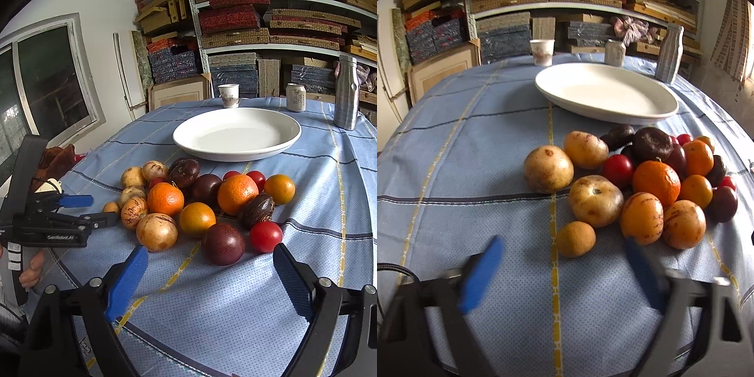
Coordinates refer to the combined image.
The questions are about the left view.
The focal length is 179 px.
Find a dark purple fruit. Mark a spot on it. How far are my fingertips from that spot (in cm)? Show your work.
Where the fingertips would meet: pixel (212, 247), depth ≈ 12.9 cm
Dark purple fruit: pixel (223, 243), depth ≈ 14.6 cm
Ahead = object depth − fingertip depth = 14.6 − 12.9 = 1.7 cm
Right of the fingertips ≈ 0.9 cm
Down from the fingertips ≈ 0.2 cm
Straight-line distance = √(ahead² + right² + down²) = √(1.7² + 0.9² + 0.2²) = 1.9 cm
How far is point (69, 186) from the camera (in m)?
0.344
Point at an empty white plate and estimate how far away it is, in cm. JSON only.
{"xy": [236, 133], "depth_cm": 36.5}
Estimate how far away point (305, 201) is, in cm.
19.6
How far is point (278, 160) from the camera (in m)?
0.281
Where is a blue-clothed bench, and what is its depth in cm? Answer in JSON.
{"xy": [355, 185], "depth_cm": 20.0}
